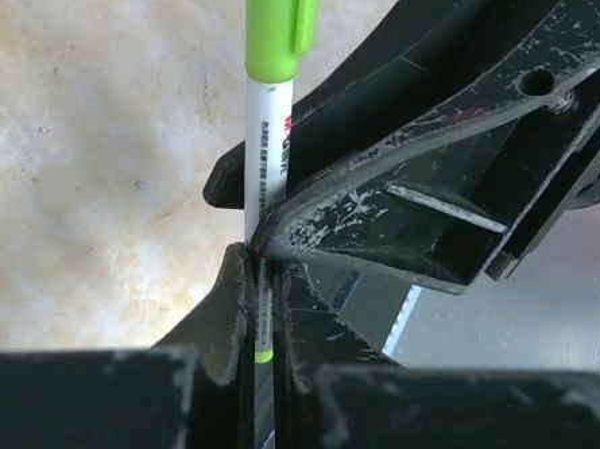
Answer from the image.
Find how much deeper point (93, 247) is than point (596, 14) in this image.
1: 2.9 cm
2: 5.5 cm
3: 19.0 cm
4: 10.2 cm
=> 4
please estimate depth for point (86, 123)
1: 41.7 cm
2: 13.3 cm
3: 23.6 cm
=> 3
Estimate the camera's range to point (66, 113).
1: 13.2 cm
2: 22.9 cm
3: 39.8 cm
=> 2
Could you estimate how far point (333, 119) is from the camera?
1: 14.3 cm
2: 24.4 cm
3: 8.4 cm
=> 1
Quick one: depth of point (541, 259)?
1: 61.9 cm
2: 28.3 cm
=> 1
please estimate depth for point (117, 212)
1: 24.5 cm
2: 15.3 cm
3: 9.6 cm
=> 1
